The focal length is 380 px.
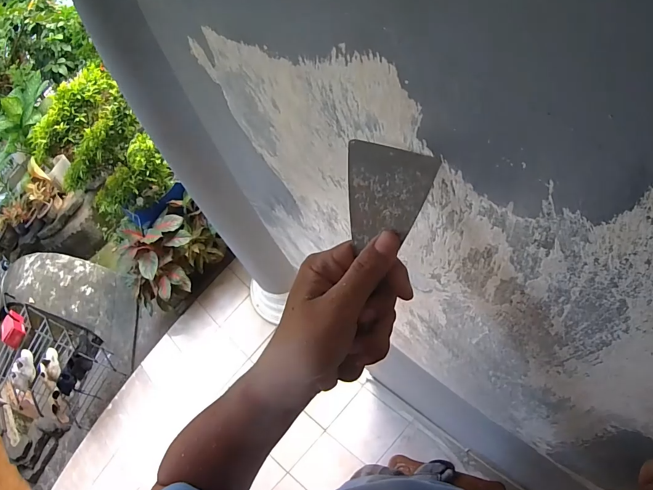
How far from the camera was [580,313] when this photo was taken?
0.660 feet

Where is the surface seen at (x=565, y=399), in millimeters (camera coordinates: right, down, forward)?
(239, 161, 308)

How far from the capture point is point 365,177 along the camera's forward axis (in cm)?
23.6

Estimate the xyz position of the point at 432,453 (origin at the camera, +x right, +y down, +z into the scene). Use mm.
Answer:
(436, 920, 1440)

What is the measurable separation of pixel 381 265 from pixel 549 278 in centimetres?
10.7

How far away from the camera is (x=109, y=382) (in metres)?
1.92

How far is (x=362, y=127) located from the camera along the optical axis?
9.66 inches

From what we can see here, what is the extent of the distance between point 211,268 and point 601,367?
6.992 feet

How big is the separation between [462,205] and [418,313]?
255 millimetres

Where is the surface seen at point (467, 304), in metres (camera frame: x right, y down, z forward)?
(0.128, 0.054, 0.328)

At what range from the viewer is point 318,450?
159.1 centimetres

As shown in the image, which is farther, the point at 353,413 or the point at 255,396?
the point at 353,413

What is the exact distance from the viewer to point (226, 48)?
0.30 meters

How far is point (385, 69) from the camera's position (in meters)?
0.19

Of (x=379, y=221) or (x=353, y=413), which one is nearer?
(x=379, y=221)

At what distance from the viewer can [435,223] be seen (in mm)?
269

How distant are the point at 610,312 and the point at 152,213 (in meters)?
2.10

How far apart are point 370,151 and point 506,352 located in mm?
249

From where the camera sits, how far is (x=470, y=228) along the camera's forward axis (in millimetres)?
238

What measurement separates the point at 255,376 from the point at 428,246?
171mm
